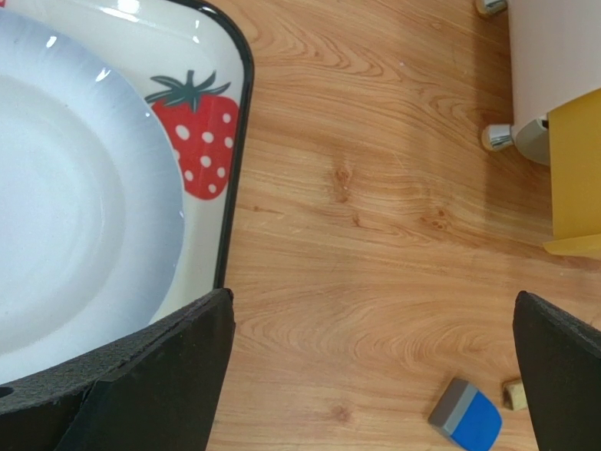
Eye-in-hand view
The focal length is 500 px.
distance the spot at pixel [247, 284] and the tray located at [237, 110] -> 4.7 in.
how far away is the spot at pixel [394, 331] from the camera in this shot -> 14.8 in.
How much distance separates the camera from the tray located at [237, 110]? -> 13.8 in.
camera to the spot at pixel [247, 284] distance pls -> 13.6 in.
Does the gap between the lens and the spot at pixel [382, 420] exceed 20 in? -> No.
